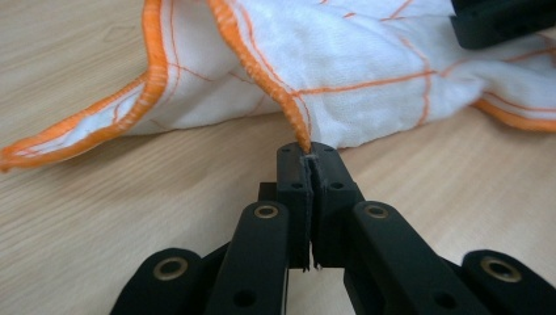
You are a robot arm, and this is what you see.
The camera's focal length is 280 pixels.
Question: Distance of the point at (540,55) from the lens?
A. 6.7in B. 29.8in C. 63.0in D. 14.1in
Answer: A

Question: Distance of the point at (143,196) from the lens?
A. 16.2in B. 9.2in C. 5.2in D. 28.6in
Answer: C

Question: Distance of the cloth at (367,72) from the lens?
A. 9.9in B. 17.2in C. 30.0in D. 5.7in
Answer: D

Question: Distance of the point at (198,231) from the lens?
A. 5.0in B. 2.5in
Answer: A

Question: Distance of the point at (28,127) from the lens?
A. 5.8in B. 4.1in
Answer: A

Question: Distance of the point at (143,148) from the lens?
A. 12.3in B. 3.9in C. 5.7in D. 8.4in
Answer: C

